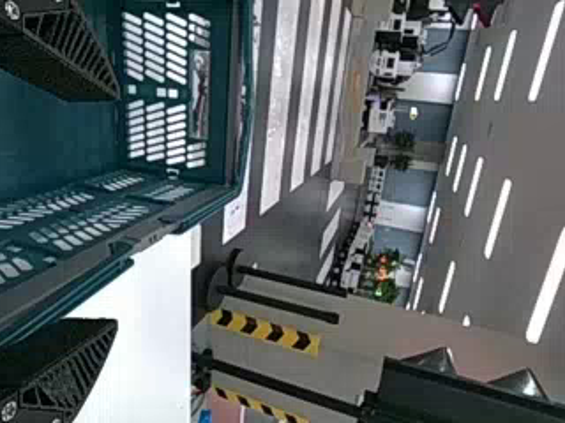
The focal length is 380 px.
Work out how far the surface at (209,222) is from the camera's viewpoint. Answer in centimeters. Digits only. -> 245
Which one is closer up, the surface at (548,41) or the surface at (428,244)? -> surface at (548,41)
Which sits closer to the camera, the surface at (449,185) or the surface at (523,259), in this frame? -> surface at (523,259)
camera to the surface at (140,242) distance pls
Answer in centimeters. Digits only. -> 26
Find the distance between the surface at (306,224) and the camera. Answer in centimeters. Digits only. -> 554
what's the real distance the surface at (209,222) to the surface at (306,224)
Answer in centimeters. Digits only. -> 320
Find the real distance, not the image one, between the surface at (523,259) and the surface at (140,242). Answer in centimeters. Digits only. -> 531
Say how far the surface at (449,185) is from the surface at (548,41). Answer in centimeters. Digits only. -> 612
